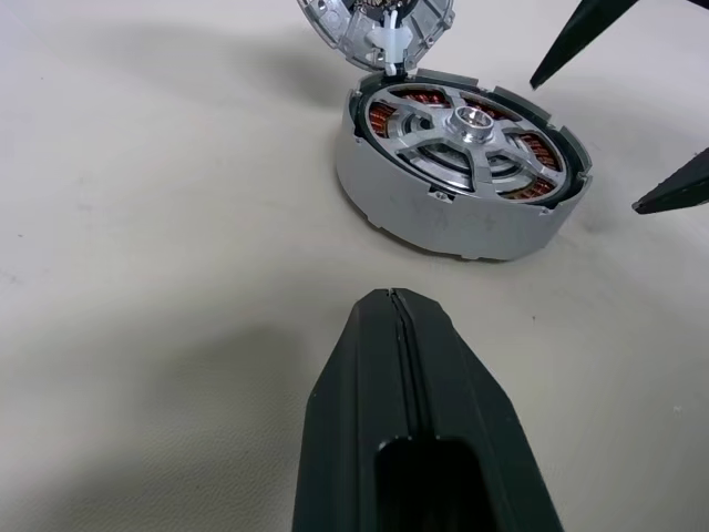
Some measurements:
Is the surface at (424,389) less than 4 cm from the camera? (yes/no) no
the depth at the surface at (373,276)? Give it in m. 0.142 m
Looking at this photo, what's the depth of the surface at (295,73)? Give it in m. 0.216 m
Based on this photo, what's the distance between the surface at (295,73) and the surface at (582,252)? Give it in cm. 15.7 cm
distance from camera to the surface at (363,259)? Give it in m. 0.146 m
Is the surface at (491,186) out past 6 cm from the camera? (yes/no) yes
